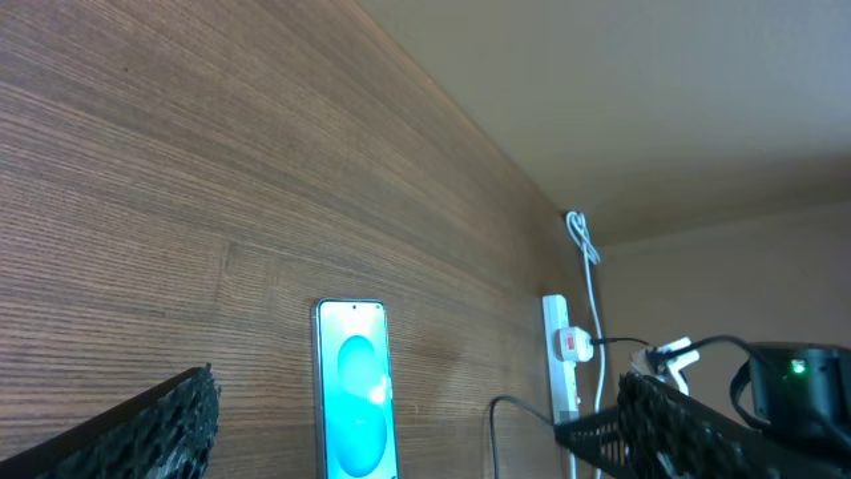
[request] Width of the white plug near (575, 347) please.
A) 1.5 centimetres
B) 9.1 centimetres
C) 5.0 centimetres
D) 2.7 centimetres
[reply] C
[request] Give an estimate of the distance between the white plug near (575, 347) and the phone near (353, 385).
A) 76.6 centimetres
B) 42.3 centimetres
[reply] B
